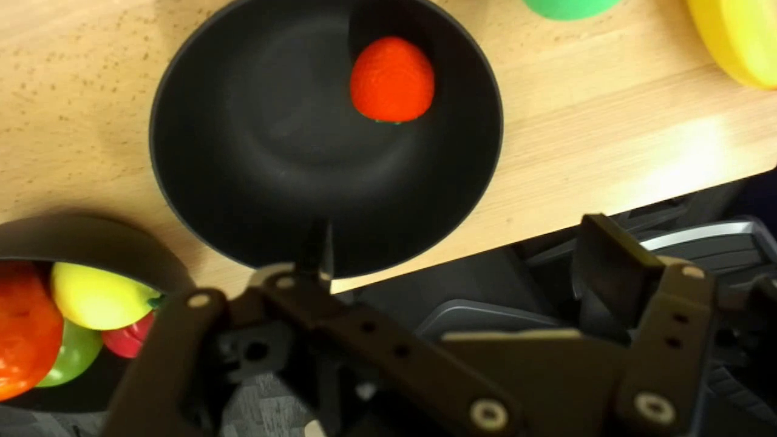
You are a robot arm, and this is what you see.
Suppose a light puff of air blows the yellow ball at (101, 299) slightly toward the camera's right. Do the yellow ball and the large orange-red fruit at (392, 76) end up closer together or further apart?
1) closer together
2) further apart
1
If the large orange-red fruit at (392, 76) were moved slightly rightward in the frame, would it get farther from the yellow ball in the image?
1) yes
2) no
1
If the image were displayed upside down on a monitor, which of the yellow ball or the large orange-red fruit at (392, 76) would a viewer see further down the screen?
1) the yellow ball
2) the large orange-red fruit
2
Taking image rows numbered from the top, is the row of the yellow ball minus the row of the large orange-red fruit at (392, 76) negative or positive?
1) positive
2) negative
1
